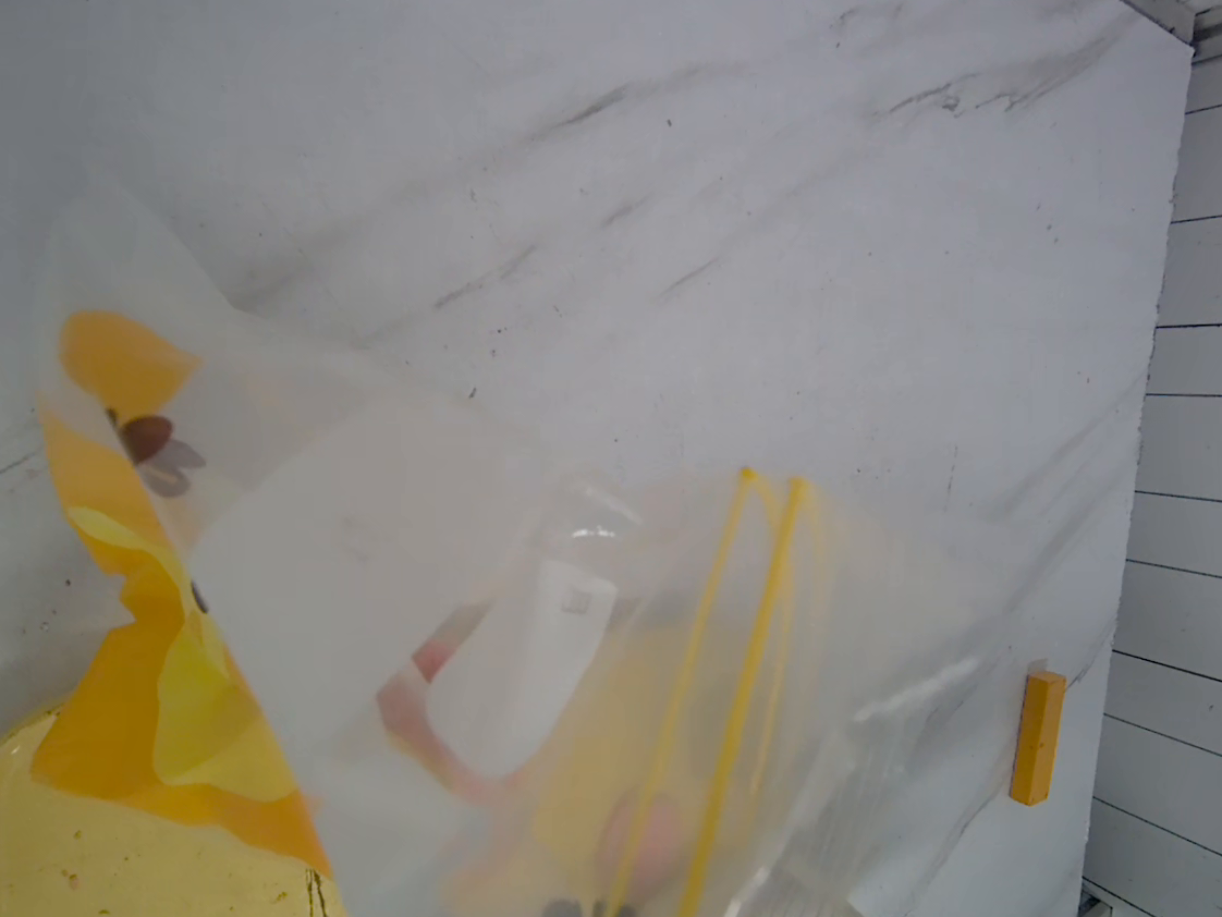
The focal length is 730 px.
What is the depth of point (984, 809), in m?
0.541
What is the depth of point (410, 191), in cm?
24.0
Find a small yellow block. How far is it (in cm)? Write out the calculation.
Position in the image: (1045, 685)
Opposite edges: (1028, 803), (1048, 672)
Span in pixels = √((1048 − 1028)² + (803 − 672)²) = 133 px
Actual span ≈ 9.4 cm
Depth = focal length × actual span / span in pixels = 730 × 9.4 / 133 = 51.6 cm
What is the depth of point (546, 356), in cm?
27.8
